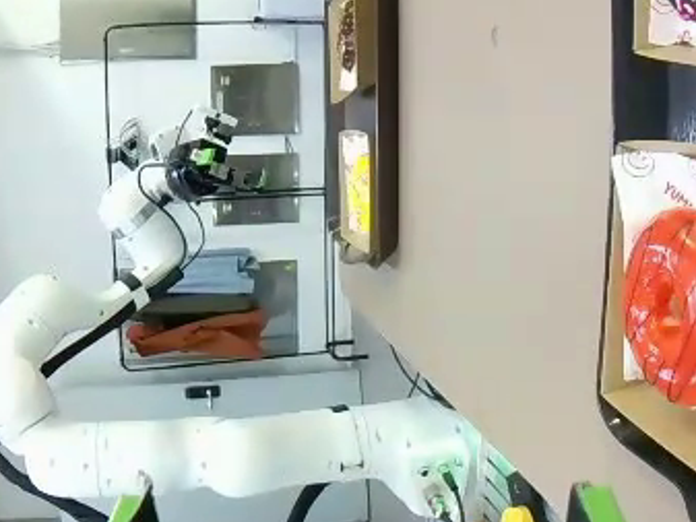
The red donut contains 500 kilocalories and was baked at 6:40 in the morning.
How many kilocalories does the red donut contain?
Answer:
500 kilocalories
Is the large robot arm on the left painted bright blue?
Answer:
No, it's white
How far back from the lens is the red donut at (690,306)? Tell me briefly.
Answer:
Close to 30.8 centimetres.
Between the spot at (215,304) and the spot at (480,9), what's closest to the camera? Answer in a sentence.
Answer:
The spot at (480,9) is in front.
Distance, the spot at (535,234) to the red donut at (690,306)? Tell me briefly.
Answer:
Roughly 23.7 centimetres.
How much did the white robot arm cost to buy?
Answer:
Can't tell from the photo
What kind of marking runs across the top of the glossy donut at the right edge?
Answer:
Thin dark drizzled lines
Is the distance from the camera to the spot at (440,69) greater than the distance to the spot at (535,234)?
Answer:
Yep
